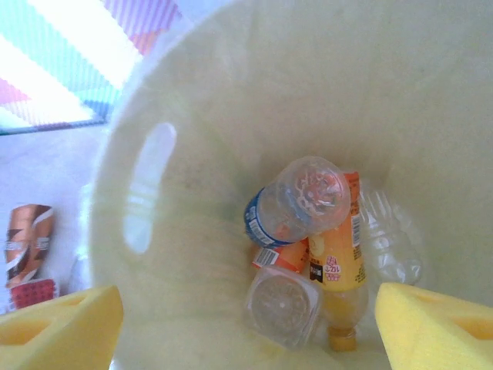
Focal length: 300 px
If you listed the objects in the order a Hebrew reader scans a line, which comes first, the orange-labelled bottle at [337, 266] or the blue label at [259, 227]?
the orange-labelled bottle
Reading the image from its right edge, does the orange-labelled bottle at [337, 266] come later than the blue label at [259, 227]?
no
